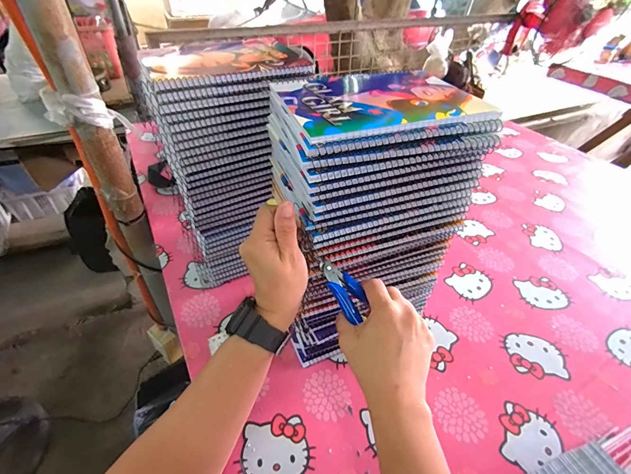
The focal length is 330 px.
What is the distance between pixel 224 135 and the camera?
422mm

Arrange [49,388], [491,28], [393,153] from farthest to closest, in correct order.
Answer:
[491,28]
[49,388]
[393,153]

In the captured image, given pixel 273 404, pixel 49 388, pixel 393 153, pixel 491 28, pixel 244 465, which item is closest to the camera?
pixel 393 153

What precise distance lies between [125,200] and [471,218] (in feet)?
2.453

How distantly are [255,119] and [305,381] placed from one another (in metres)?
0.365

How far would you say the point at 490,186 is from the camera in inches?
33.18

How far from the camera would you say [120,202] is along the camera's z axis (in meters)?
0.668

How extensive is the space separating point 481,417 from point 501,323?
0.168 meters

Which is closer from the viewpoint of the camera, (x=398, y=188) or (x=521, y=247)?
(x=398, y=188)

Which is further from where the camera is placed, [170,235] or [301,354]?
[170,235]

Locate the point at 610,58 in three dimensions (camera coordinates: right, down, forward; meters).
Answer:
(1.630, -0.989, 1.811)

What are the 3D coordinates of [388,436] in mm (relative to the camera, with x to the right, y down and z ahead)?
(56, 155, 254)

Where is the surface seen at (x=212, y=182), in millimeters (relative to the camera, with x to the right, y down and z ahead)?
(-143, -75, 455)

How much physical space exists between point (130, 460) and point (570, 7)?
1.913m

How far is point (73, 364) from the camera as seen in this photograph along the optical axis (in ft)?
4.336

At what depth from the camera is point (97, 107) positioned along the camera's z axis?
0.563 metres

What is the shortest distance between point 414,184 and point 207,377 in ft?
0.888

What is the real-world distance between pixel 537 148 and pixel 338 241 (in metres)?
0.977

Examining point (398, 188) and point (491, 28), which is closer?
point (398, 188)

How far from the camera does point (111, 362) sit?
53.28 inches

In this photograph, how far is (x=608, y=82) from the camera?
1627 millimetres

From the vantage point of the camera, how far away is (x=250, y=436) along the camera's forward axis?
408 mm

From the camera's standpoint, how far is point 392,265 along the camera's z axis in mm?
407
